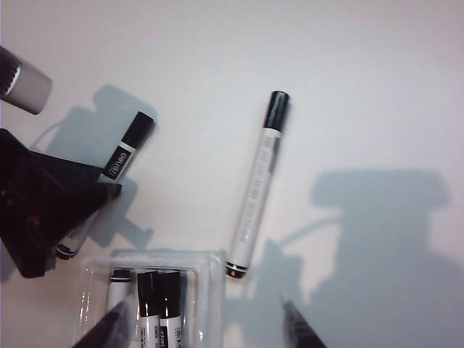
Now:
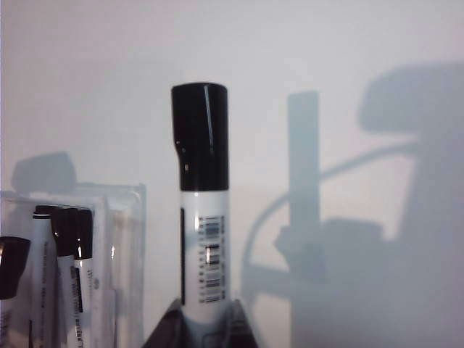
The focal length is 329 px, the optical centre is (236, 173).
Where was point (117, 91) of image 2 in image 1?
[197, 173]
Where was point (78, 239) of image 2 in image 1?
[165, 299]
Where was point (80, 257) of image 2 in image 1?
[166, 316]
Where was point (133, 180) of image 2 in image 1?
[212, 246]
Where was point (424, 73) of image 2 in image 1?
[445, 173]
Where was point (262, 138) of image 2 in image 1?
[331, 213]
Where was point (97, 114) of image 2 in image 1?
[176, 190]
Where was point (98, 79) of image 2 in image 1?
[179, 162]
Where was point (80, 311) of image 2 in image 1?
out of view
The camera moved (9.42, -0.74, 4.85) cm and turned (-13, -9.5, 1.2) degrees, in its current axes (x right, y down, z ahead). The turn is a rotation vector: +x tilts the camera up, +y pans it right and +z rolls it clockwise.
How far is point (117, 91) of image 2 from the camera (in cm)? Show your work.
Same point in image 1: (197, 173)
Lens distortion: small
Corrected for the turn = (197, 173) rotated by (13, 9.5, -1.2) degrees = (251, 97)
Disparity in x = 251 - 117 = 134 px
Pixels from centre = 251 - 236 = 15 px
Depth = (focal length · move right - pixels from centre · move ahead) / disparity = (329 · 9.42 - 15 · 4.85) / 134 = (3099.18 - 72.75) / 134 = 3026.43 / 134 = 22.6 cm
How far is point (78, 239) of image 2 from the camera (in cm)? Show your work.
Same point in image 1: (165, 299)
Lens distortion: small
Corrected for the turn = (165, 299) rotated by (13, 9.5, -1.2) degrees = (225, 218)
Disparity in x = 225 - 78 = 147 px
Pixels from centre = 225 - 236 = -11 px
Depth = (focal length · move right - pixels from centre · move ahead) / disparity = (329 · 9.42 - (-11) · 4.85) / 147 = (3099.18 - (-53.35)) / 147 = 3152.53 / 147 = 21.4 cm
